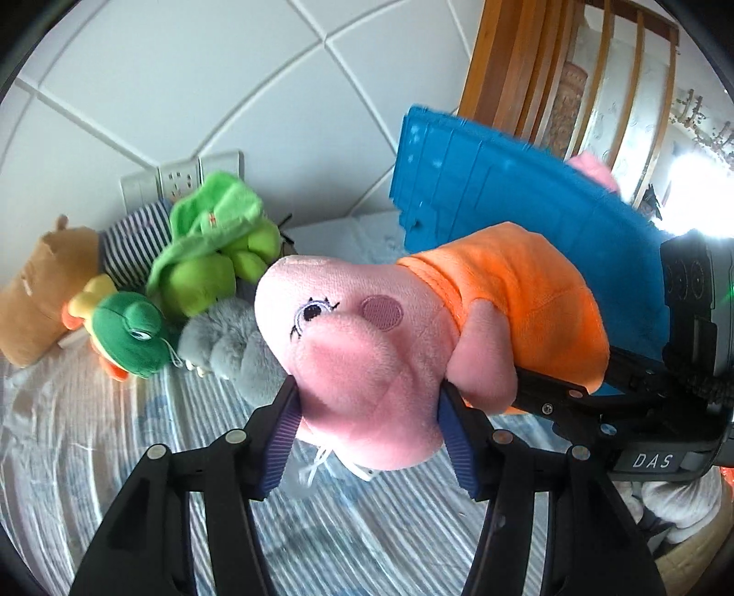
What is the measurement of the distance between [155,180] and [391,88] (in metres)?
0.456

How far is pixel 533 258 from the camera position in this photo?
125 millimetres

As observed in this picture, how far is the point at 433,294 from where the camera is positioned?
0.120 meters

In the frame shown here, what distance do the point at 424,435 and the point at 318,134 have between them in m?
0.494

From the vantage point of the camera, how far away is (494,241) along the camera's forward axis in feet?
0.430

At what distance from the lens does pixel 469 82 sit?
0.493 m

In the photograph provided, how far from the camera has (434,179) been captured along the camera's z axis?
359 millimetres

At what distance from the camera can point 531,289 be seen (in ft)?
0.383

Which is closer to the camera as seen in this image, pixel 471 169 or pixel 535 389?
pixel 535 389

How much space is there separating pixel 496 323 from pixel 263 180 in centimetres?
44.7

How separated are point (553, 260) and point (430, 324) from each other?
0.086 metres

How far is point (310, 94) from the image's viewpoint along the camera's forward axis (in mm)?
359

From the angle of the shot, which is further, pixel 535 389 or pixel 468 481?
pixel 535 389

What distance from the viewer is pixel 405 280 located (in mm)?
123

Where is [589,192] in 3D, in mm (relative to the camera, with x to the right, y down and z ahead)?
(204, -107, 181)

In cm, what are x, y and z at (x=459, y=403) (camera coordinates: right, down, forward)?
(3.3, 3.3, 9.2)

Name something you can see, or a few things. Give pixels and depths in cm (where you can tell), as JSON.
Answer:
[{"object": "brown plush", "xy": [36, 293]}, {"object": "pink pig plush", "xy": [362, 348], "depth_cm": 10.1}, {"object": "striped plush", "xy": [133, 242]}, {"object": "grey furry plush", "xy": [229, 348]}, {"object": "green frog plush", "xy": [130, 334]}, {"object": "tall blue plastic crate", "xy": [513, 193], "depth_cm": 25.8}]
